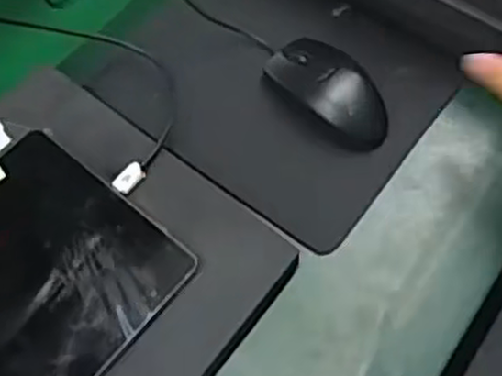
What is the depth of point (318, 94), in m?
0.579
